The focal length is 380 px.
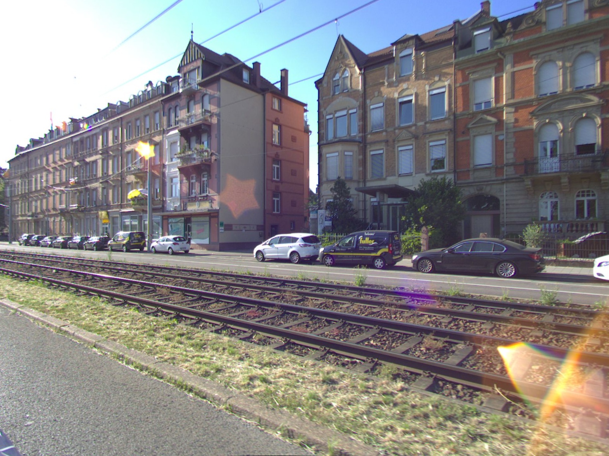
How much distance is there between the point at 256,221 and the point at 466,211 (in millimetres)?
19420

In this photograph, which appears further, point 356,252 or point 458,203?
point 458,203

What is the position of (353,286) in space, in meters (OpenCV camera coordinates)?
(1.38, 1.63, 11.03)

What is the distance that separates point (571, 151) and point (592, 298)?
16187mm

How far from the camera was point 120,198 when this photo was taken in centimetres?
4371

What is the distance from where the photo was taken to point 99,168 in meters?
47.1

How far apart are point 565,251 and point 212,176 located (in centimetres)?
2575

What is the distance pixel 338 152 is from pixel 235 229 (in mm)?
11330

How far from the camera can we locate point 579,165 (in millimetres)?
22373

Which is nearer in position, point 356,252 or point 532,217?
point 356,252

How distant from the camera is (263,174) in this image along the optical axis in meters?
36.9

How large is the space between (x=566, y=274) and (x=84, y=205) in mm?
53200

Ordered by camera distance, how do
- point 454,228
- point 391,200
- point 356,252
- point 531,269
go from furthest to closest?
point 391,200
point 454,228
point 356,252
point 531,269

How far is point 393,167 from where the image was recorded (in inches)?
1158

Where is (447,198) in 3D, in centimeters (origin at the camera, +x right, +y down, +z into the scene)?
(870, -174, 2400)

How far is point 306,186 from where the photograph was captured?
164ft

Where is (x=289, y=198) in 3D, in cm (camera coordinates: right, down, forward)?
(-161, -298, 3984)

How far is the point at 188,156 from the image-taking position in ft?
110

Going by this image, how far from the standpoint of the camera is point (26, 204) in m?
65.7

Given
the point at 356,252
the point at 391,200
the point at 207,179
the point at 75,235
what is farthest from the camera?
the point at 75,235

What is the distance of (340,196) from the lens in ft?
89.5

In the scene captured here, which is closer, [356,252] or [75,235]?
[356,252]

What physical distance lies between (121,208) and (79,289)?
37801 millimetres
